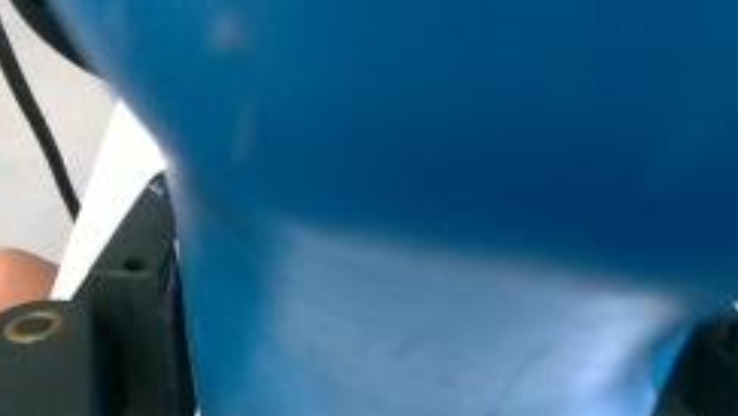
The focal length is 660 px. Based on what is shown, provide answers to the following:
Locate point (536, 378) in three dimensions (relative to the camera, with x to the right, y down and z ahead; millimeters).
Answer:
(15, 16, 64)

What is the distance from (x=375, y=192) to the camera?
0.158 ft

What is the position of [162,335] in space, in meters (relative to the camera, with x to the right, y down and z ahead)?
(-0.024, 0.015, 0.075)

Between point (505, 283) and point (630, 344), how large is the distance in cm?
1.7

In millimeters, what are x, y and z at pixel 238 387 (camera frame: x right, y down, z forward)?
(-14, 19, 72)

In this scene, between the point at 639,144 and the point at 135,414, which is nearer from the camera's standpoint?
the point at 639,144

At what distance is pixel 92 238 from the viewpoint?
0.304 m

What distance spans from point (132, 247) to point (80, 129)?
142.8 cm

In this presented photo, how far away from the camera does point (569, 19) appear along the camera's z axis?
0.039m

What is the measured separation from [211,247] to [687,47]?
0.137ft

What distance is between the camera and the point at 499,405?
0.215 feet

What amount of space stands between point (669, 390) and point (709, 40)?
55mm

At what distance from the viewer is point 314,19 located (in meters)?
0.041

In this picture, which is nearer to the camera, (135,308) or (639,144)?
(639,144)

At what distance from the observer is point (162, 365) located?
2.98 inches

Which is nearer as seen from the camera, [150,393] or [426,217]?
[426,217]

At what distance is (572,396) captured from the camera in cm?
6.7

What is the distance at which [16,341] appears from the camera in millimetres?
65

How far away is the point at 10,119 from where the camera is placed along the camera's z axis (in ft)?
4.649
